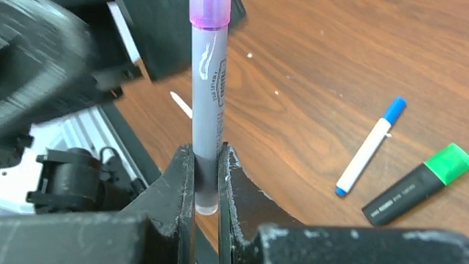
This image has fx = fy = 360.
Quick one: the green cap located at [451, 163] narrower than 7 centimetres? Return a boolean.
Answer:
True
If someone slid the green cap located at [451, 163] over to the blue cap located at [391, 115], would it travel up or down in the frame?
Answer:
Up
With the wrist camera held in place, toward which side should the green cap located at [451, 163] be moved to centre it horizontally in the image?
Answer:
Left
